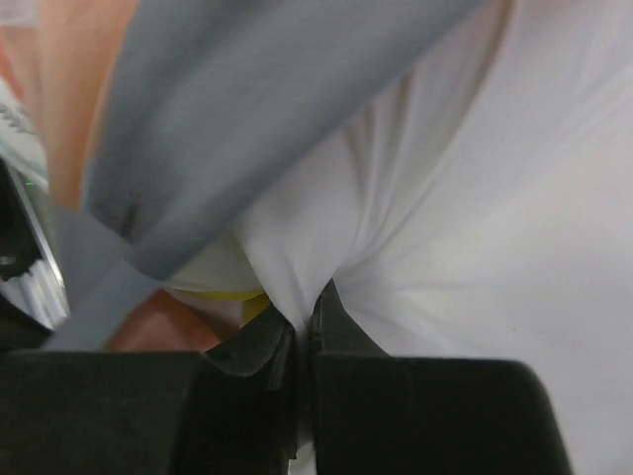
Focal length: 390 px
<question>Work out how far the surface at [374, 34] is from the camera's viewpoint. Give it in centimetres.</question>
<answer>15.0 cm</answer>
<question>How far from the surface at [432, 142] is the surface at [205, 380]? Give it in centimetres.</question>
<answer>16.8 cm</answer>
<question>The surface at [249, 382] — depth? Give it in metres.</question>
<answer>0.042 m</answer>
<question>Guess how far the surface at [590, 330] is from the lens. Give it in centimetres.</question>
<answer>21.9 cm</answer>
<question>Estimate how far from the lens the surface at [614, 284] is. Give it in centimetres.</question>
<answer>21.5 cm</answer>
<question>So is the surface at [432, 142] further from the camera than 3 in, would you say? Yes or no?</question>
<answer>yes</answer>
